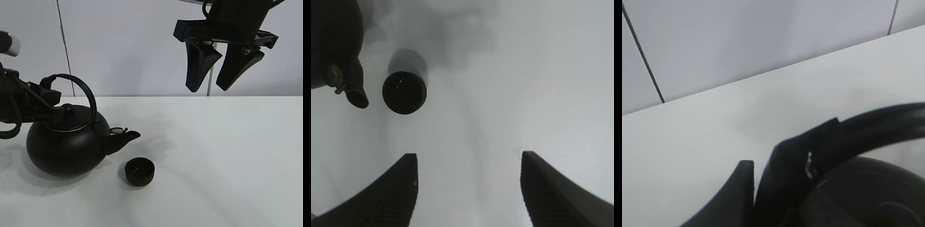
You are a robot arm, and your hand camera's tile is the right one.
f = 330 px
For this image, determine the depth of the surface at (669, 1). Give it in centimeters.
33.2 centimeters
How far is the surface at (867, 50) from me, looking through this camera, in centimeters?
46.9 centimeters
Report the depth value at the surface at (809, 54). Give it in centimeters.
45.6 centimeters
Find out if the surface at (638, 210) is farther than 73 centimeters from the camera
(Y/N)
N
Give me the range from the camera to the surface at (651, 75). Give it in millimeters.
379 millimeters
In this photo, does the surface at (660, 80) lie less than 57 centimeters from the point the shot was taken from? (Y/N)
Y
